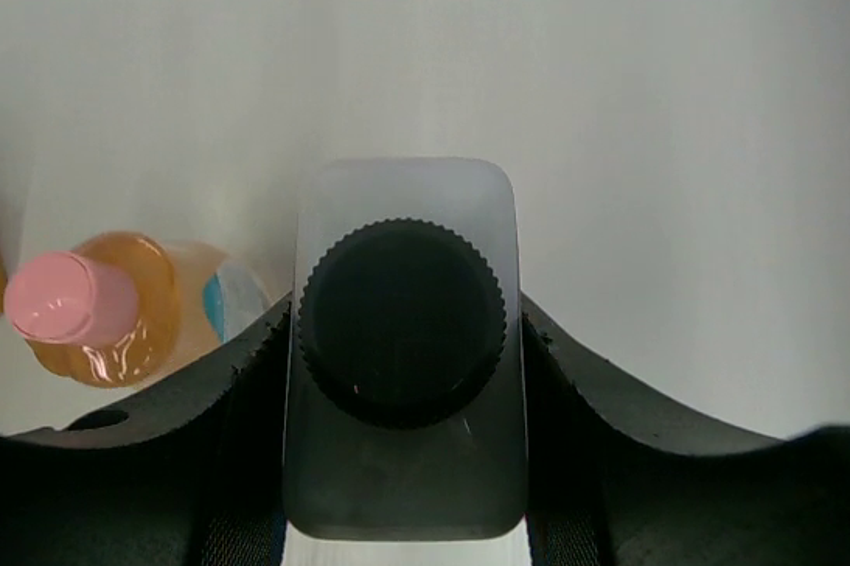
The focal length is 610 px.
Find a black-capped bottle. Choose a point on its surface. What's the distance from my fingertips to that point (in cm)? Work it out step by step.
Where the fingertips would meet: at (407, 301), depth ≈ 14.9 cm
Black-capped bottle: at (404, 307), depth ≈ 9.3 cm
Forward = object depth − fingertip depth = 9.3 − 14.9 = -5.6 cm
Right of the fingertips ≈ 0.1 cm
Down from the fingertips ≈ -0.7 cm
Straight-line distance = √(forward² + right² + down²) = √((-5.6)² + 0.1² + (-0.7)²) = 5.6 cm
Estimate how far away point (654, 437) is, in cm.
6.7
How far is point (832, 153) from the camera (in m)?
0.41
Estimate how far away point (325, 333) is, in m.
0.09
